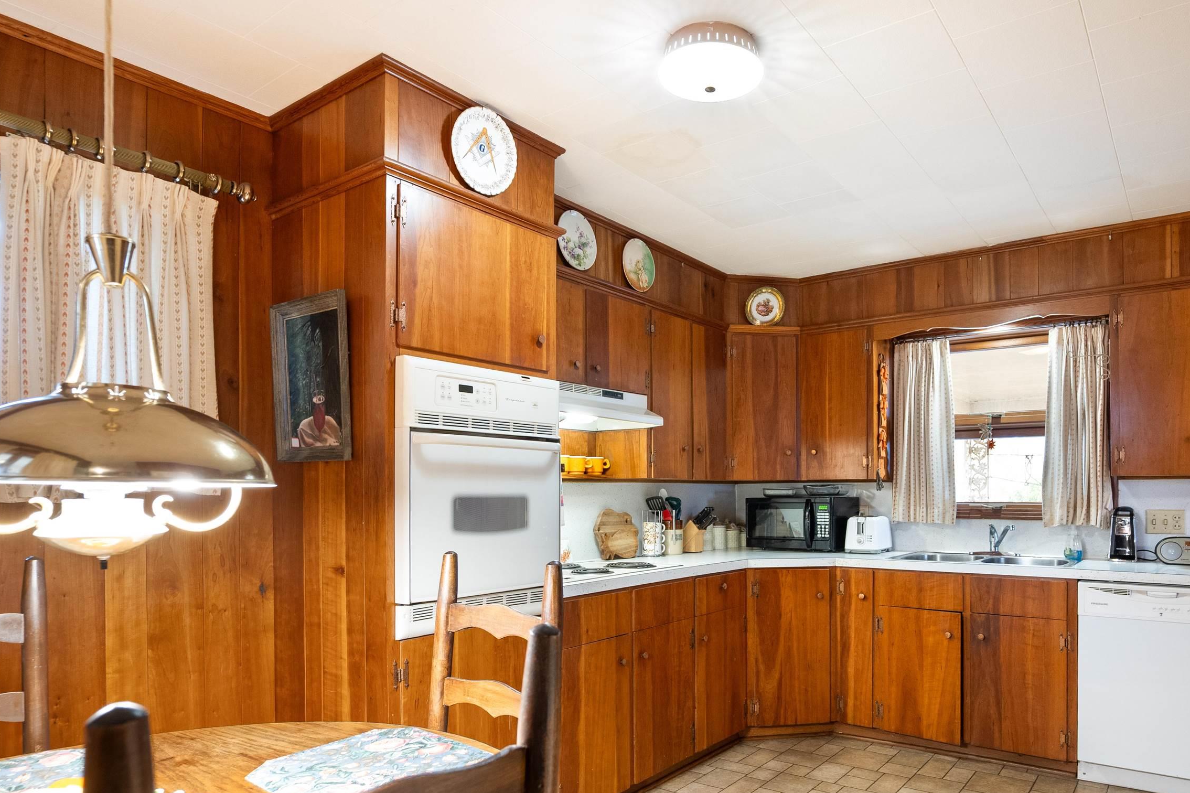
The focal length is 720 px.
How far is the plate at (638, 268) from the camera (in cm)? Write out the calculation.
Edges: (634, 238), (642, 292)
Real size ≈ 25.3 cm
Size in the image = √((642 - 634)² + (292 - 238)²) = 55 px
Depth = focal length · real size / size in the image = 720 · 25.3 / 55 = 331.2 cm
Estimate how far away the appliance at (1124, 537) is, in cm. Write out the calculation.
Edges: (1123, 506), (1122, 559)
Real size ≈ 26.2 cm
Size in the image = √((1123 - 1122)² + (559 - 506)²) = 53 px
Depth = focal length · real size / size in the image = 720 · 26.2 / 53 = 355.9 cm
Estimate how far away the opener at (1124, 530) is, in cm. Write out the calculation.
Edges: (1124, 506), (1122, 560)
Real size ≈ 26.1 cm
Size in the image = √((1124 - 1122)² + (560 - 506)²) = 54 px
Depth = focal length · real size / size in the image = 720 · 26.1 / 54 = 348.0 cm
